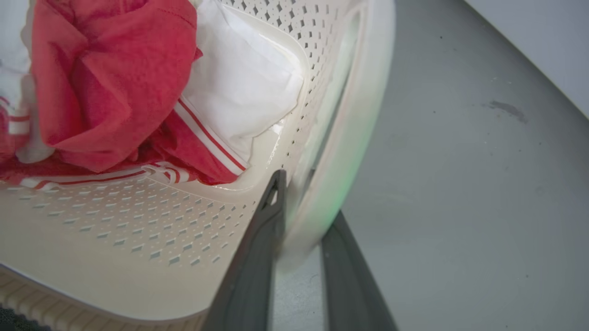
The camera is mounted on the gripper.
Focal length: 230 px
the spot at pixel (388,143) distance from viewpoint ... 23.8 cm
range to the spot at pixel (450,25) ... 22.2 cm
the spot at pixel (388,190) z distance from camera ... 24.0 cm
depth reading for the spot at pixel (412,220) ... 23.9 cm
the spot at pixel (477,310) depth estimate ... 23.4 cm
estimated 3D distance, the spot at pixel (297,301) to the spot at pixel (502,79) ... 30.8 cm
